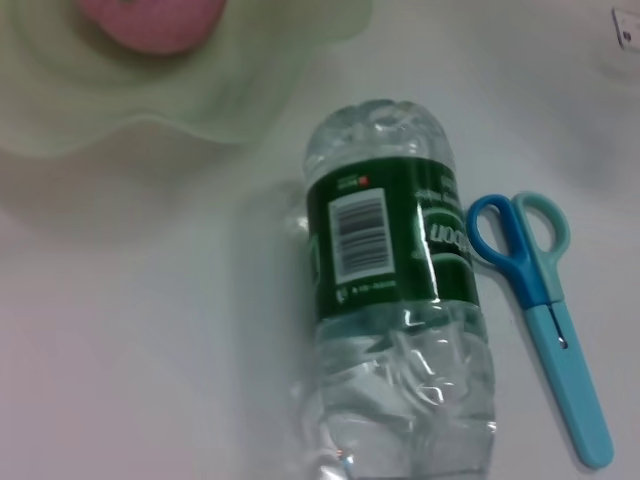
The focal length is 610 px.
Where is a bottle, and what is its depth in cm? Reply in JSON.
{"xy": [405, 367], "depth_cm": 17.6}
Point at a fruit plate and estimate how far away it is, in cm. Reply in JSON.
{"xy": [72, 87], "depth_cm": 26.9}
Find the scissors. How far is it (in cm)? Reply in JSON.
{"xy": [530, 269], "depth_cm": 27.4}
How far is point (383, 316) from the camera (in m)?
0.18
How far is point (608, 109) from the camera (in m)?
0.34
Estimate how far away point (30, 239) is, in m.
0.24
